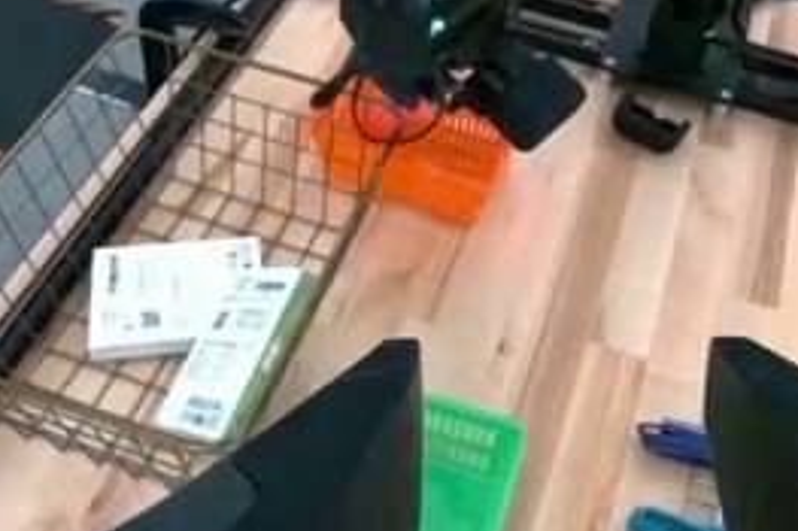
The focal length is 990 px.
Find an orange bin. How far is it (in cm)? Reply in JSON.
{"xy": [441, 177], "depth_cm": 80.2}
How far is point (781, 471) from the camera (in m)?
0.085
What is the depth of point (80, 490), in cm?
59.9
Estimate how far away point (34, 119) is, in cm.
187.2
